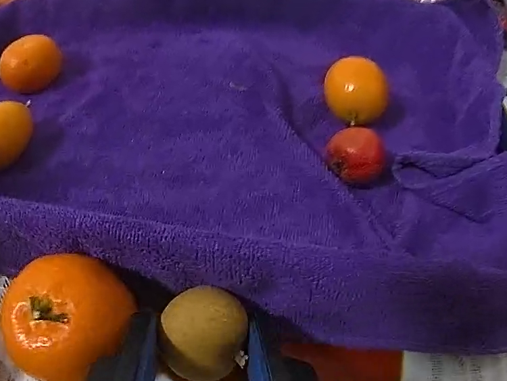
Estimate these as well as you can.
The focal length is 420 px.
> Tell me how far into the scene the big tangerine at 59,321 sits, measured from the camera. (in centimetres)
10.4cm
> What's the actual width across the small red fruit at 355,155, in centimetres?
2.4cm
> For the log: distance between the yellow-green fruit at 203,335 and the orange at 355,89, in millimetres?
127mm
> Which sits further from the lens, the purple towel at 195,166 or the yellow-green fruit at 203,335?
The purple towel
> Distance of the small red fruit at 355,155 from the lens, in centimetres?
15.0cm
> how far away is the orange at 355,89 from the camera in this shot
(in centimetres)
16.9cm
